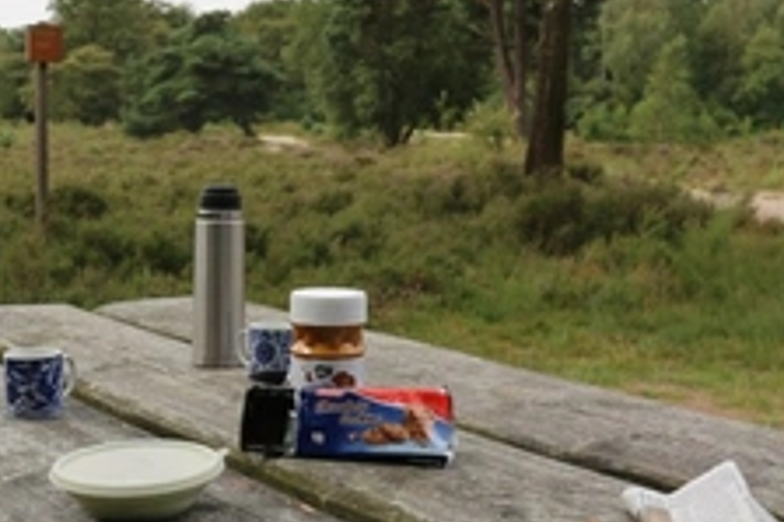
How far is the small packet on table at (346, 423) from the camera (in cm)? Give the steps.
Edges: (240, 421), (456, 427)
Actual size ~ 27.9 cm
Apparent size = sqrt((456 - 240)**2 + (427 - 421)**2) = 216 px
Focal length ~ 1240 px
Distance = focal length * actual size / apparent size = 1240 * 27.9 / 216 = 160.2 cm
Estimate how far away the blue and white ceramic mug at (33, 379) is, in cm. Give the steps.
Edges: (36, 346), (36, 420)
Actual size ~ 11.2 cm
Apparent size = 420 - 346 = 74 px
Distance = focal length * actual size / apparent size = 1240 * 11.2 / 74 = 187.7 cm
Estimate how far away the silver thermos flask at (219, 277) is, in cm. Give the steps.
Edges: (219, 184), (219, 368)
Actual size ~ 31.9 cm
Apparent size = 368 - 184 = 184 px
Distance = focal length * actual size / apparent size = 1240 * 31.9 / 184 = 215.0 cm
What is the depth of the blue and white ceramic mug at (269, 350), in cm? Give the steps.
Edges: (269, 323), (269, 383)
Actual size ~ 9.0 cm
Apparent size = 383 - 323 = 60 px
Distance = focal length * actual size / apparent size = 1240 * 9.0 / 60 = 186.0 cm
